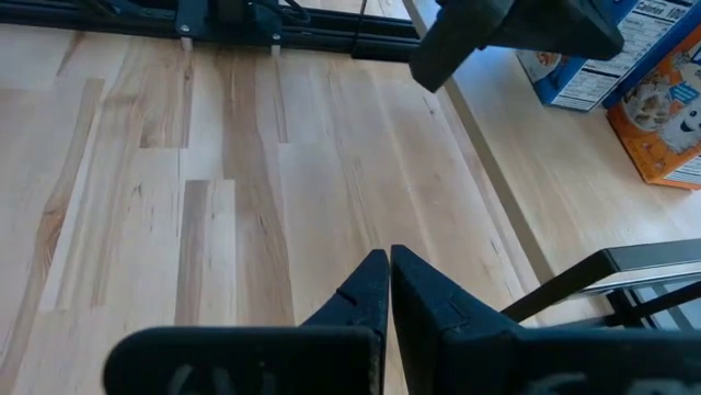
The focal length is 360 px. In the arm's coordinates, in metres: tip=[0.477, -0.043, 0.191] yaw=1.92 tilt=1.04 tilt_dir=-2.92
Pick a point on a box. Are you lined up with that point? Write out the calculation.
Box: at (655, 114)
Where the gripper would land if lowered straight down: (314, 383)
Offset right in the image ≈ 0.202 m
Offset up in the image ≈ 0.142 m
Image right, in the arm's axes = (cos(yaw), sin(yaw)) = (cos(1.92), sin(1.92)) = (-0.342, 0.940)
Image up, in the arm's axes = (-sin(yaw), cos(yaw)) = (-0.940, -0.342)
Move = offset right · image right + offset up · image up = 0.202 · (-0.342, 0.940) + 0.142 · (-0.940, -0.342) = (-0.203, 0.141) m
New position = tip + move = (0.477, -0.043) + (-0.203, 0.141) = (0.274, 0.098) m
Distance to move = √((-0.203)² + 0.141²) = 0.247 m
Lined up (within 0.02 m)? 0.247 ≥ 0.02, so no
